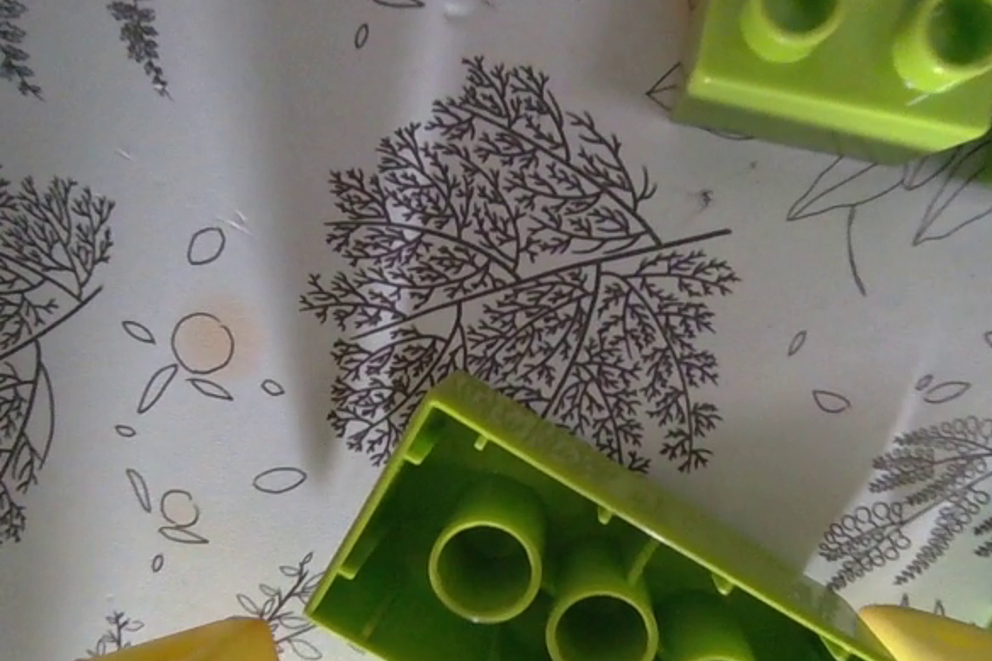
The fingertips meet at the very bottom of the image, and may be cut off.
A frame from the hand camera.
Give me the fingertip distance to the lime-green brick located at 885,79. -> 8.0 centimetres away.
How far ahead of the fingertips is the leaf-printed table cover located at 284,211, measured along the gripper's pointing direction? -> Something like 2.4 centimetres.
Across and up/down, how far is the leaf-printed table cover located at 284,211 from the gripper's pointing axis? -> It's 3.8 centimetres left and 5.6 centimetres up.
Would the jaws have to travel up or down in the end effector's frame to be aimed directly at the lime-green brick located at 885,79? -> It's up in the gripper's frame.
